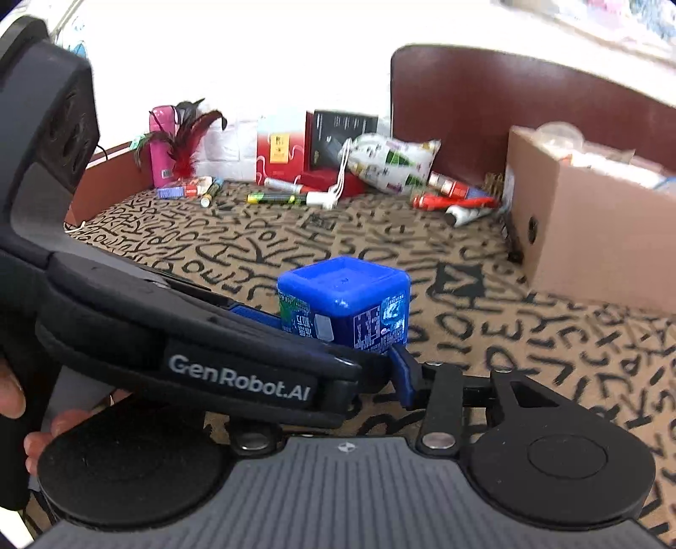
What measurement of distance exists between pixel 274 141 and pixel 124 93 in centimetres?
57.8

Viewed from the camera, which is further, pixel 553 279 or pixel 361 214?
pixel 361 214

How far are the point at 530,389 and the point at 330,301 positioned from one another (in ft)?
0.244

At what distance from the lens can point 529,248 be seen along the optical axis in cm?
26.2

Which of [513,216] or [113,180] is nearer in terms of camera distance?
[513,216]

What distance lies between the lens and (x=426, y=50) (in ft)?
1.273

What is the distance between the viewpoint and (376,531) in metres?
0.035

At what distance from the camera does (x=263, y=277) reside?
0.276 meters

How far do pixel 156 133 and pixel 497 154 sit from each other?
64.8 centimetres

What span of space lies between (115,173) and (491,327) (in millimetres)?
705

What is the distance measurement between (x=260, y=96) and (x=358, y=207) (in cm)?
33.1

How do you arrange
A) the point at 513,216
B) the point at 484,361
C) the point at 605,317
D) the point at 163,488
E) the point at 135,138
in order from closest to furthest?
1. the point at 163,488
2. the point at 484,361
3. the point at 605,317
4. the point at 513,216
5. the point at 135,138

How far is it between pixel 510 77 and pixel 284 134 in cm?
38.4

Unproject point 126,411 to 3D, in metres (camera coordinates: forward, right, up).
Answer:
(0.058, -0.054, -0.034)

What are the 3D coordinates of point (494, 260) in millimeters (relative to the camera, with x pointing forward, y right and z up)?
(289, 147, 12)

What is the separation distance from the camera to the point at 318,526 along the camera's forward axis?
0.037m

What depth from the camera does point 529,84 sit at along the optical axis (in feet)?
1.156

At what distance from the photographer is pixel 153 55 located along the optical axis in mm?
536

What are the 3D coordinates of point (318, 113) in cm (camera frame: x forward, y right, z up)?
(47.1, -4.6, 26.0)

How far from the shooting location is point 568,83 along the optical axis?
32.3cm

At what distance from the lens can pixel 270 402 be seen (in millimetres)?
68

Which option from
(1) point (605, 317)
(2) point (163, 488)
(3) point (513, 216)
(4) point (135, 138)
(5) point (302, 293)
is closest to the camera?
(2) point (163, 488)
